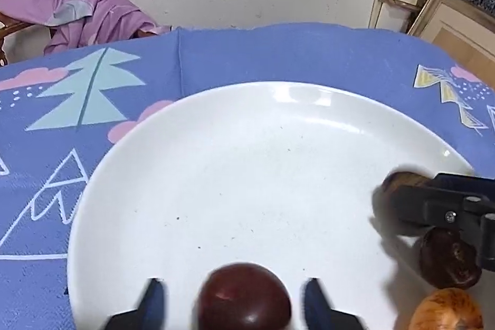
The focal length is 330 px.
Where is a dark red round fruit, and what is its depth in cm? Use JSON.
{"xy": [242, 302], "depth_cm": 10.8}
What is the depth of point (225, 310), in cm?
10.8
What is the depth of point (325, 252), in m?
0.175
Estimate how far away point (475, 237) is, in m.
0.106
